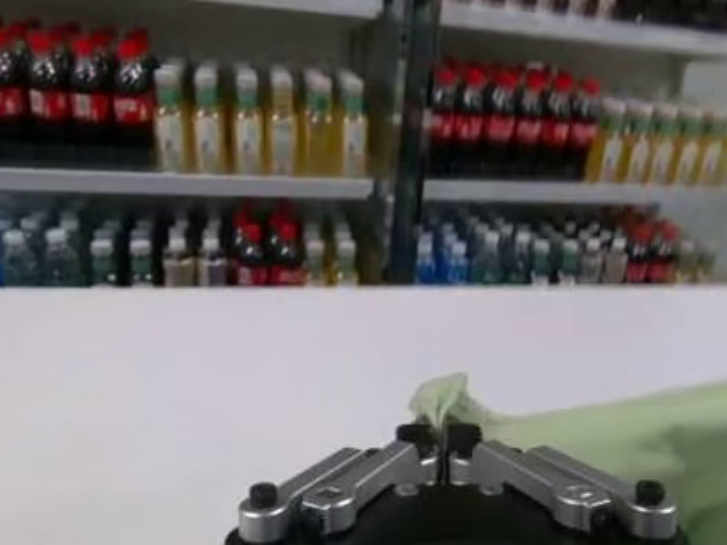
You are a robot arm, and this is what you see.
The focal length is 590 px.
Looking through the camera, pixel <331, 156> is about 127.8 centimetres away.
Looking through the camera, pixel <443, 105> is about 127.5 centimetres away.
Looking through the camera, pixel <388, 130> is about 119.2 centimetres away.
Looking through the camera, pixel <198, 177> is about 119.3 centimetres away.
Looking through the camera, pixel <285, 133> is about 123.1 centimetres away.
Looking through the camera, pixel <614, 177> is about 140.8 centimetres away.
